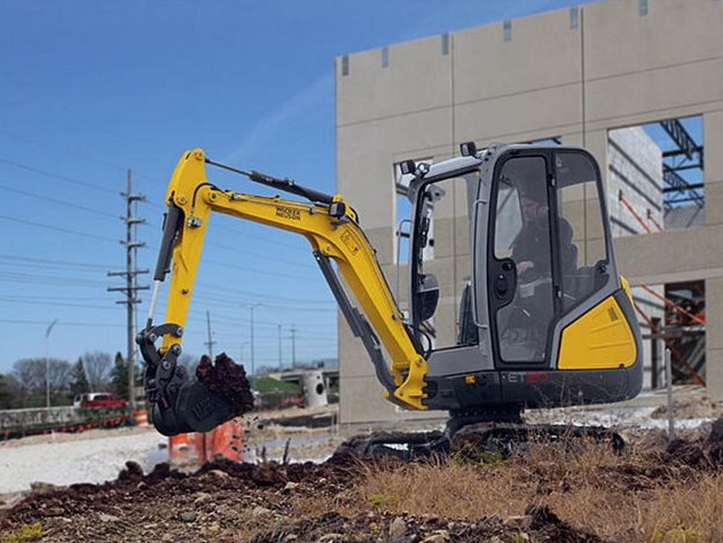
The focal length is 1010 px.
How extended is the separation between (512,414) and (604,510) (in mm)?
4364

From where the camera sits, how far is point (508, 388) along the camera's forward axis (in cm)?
1010

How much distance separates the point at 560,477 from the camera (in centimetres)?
809

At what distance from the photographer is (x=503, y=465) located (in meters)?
8.88

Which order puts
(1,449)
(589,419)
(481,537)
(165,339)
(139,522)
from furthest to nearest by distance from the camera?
(1,449) > (589,419) > (165,339) > (139,522) > (481,537)

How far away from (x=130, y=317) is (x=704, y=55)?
4971cm

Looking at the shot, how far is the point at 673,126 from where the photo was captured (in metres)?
30.4

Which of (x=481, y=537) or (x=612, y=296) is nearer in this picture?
(x=481, y=537)

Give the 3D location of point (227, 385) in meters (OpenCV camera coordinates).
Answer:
(-1.21, 1.03, 9.13)

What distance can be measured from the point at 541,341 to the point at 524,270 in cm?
74

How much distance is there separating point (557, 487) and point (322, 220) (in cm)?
452

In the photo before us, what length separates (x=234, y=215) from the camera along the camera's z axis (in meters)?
10.4

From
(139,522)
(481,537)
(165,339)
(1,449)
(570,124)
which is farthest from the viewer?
(1,449)

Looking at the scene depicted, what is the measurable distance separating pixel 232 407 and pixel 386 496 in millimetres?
2357

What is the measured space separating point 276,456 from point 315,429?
47.4 feet

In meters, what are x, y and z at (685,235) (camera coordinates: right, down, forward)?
(7.41, -0.82, 23.10)

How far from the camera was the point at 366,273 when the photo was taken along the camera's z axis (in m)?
11.1

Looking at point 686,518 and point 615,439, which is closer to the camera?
point 686,518

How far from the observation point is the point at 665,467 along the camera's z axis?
8.06 metres

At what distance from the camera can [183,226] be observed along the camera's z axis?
978cm

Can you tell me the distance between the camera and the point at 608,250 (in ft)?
35.0

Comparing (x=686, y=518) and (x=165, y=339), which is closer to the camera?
(x=686, y=518)

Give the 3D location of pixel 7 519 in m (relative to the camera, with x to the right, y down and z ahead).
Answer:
(-2.86, 2.00, 8.16)
